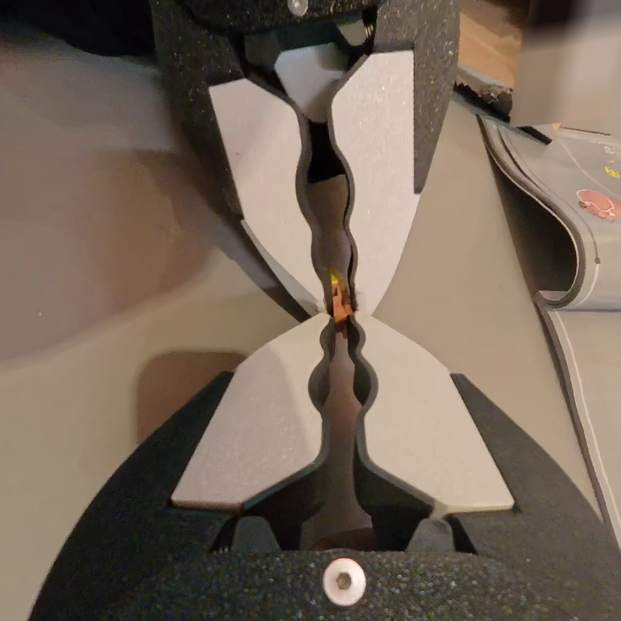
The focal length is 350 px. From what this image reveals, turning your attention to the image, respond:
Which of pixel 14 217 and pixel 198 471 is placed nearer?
pixel 198 471

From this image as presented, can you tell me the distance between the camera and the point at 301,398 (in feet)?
0.28

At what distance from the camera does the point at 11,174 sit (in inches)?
7.19

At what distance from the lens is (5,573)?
0.382 feet

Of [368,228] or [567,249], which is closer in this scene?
[368,228]

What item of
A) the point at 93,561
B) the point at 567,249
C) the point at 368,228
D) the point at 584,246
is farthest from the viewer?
the point at 567,249

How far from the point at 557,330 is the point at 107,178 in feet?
0.81

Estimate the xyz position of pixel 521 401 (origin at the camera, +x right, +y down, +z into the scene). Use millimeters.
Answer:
(109, 48, 166)

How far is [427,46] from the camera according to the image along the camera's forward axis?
0.361 feet

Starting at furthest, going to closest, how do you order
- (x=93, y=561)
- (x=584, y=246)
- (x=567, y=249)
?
(x=567, y=249) → (x=584, y=246) → (x=93, y=561)

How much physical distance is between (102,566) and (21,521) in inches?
3.96

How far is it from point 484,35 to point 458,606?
396mm

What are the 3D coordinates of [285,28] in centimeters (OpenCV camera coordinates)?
(-0.6, -8.2, 11.3)

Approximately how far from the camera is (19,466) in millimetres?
131

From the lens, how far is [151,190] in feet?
0.62

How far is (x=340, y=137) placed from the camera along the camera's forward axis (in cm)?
12.0

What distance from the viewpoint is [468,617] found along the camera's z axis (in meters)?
0.04

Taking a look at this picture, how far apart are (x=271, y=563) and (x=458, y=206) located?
221 millimetres

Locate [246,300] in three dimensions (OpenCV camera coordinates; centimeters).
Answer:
(-2.9, -0.3, 17.1)

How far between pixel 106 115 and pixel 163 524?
217mm

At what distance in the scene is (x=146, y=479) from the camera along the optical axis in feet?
0.22

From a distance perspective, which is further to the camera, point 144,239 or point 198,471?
point 144,239
